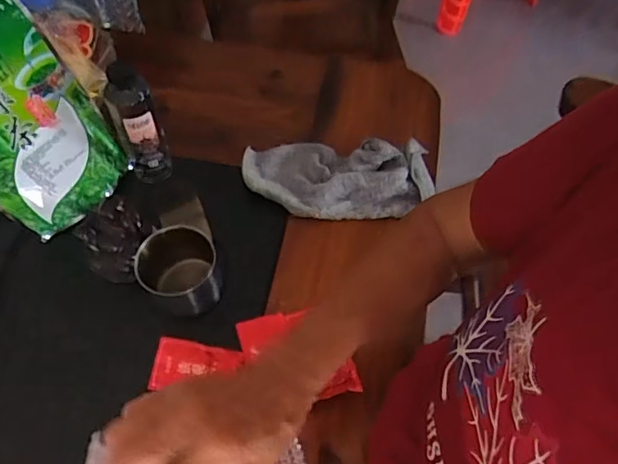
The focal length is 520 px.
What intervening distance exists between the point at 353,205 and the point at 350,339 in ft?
1.133

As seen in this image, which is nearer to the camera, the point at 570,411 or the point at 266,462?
the point at 570,411

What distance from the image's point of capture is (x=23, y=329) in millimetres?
604

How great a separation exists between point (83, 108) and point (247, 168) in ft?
0.712

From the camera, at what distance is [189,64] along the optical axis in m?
0.786

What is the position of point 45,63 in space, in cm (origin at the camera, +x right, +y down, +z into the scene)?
(-29.8, -19.1, 58.9)

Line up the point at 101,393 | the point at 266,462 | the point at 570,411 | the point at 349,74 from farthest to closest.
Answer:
the point at 349,74
the point at 101,393
the point at 266,462
the point at 570,411

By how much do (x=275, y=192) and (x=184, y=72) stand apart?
0.847 feet

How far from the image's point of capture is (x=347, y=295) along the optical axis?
1.205 ft

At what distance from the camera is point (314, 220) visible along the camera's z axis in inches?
26.52

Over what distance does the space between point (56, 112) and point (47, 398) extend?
334mm

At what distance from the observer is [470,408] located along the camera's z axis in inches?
12.65

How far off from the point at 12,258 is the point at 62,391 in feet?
0.625

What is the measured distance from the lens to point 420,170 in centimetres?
69.2

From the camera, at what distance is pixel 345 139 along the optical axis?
2.695 ft

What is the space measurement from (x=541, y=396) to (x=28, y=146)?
60.7 centimetres

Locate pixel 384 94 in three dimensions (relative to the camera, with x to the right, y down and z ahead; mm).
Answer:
(120, -217, 824)

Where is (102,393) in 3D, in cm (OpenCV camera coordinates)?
(-23.6, 18.4, 59.4)

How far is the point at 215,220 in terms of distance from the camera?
0.681 metres

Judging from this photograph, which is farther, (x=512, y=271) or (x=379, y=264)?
(x=379, y=264)

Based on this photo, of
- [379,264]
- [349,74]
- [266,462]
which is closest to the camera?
[266,462]

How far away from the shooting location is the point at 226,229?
2.209 feet

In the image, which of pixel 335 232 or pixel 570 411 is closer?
pixel 570 411
